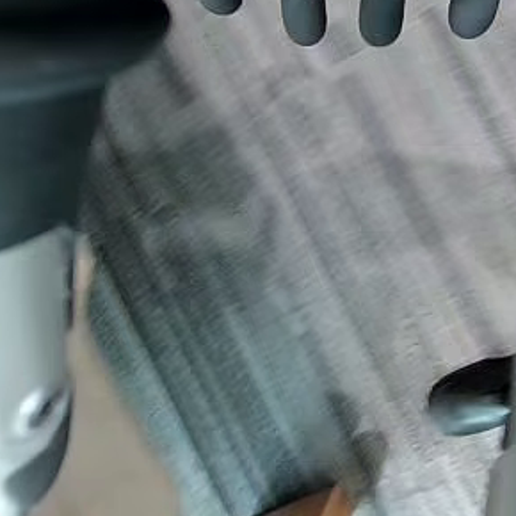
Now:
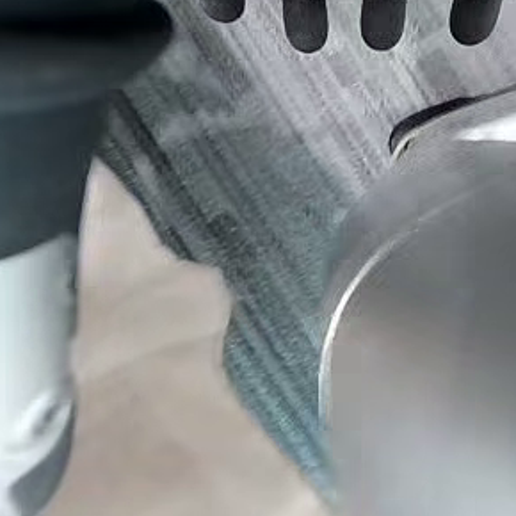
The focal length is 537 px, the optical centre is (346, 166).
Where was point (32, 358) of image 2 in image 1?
on the gripper
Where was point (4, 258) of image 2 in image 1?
on the gripper
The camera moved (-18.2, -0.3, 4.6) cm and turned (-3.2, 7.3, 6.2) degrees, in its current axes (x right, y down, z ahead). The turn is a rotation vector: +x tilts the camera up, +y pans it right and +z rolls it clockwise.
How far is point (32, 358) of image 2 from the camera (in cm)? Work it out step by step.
Same point in image 1: it moves with the camera, so can't triangulate
Depth by eye ~ 6.9 cm
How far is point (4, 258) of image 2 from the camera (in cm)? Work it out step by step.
Same point in image 1: it moves with the camera, so can't triangulate
Depth by eye ~ 6.1 cm
